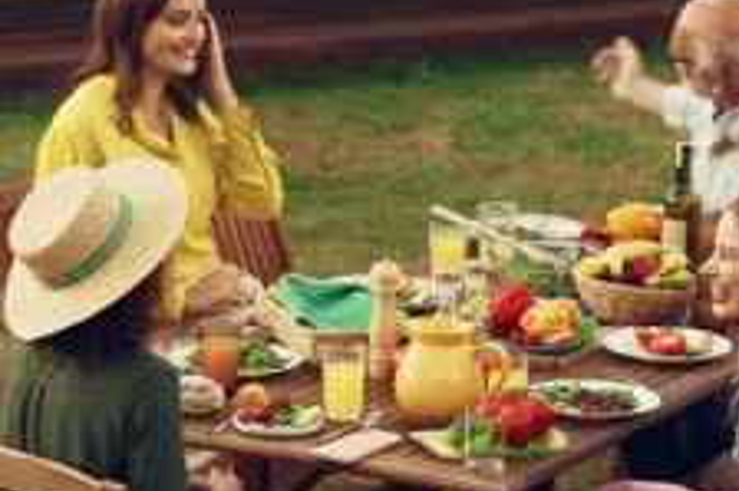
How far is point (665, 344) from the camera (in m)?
4.980
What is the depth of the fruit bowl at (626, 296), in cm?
511.7
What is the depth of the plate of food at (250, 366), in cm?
485.9
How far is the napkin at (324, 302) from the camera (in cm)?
502.7
